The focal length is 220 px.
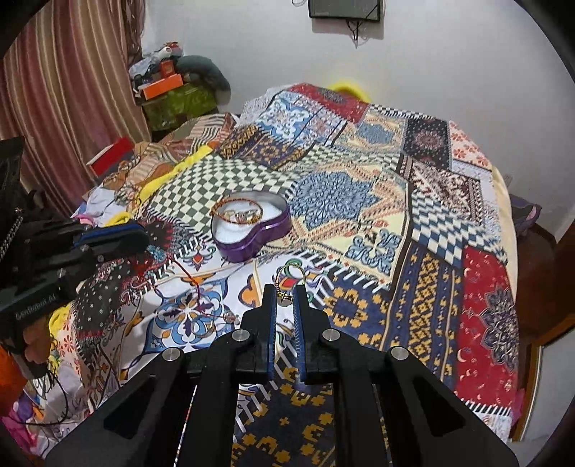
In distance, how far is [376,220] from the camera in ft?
0.773

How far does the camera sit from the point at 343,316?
0.566ft

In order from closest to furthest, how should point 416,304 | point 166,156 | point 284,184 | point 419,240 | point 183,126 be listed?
point 416,304
point 419,240
point 284,184
point 166,156
point 183,126

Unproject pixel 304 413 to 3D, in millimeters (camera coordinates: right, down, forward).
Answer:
(16, 115, 111)

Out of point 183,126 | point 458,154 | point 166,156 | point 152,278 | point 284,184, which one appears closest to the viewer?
point 152,278

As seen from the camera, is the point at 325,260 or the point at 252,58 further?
the point at 252,58

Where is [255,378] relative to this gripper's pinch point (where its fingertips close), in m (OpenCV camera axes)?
(-0.010, 0.012, -0.064)

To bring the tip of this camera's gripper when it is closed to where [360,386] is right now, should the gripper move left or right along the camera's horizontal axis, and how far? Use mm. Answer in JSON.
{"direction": "right", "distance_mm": 23}

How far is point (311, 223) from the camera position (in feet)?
0.917

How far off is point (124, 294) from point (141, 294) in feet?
0.113

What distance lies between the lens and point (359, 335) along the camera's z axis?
15.7cm

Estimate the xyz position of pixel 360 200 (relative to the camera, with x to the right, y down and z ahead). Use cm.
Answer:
(10.9, -4.9, 28.5)

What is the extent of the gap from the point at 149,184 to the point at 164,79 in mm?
1144

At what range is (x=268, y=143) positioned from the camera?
48.8 centimetres

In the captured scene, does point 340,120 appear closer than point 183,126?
Yes

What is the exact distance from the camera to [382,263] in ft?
0.678

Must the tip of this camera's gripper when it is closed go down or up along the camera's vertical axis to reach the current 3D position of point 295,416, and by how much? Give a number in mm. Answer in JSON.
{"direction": "down", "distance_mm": 81}

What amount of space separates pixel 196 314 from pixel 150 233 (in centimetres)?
20.0

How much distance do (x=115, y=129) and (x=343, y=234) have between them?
189.2cm

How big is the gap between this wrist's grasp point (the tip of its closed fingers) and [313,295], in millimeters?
68

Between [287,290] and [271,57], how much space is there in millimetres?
1517

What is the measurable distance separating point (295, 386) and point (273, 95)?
66.6 centimetres

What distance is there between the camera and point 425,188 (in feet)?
1.080

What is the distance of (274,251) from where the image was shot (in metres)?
0.258

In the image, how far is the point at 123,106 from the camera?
3.877ft

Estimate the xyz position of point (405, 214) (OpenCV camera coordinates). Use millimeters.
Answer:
(154, -28, 241)

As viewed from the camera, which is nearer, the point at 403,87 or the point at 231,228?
the point at 231,228
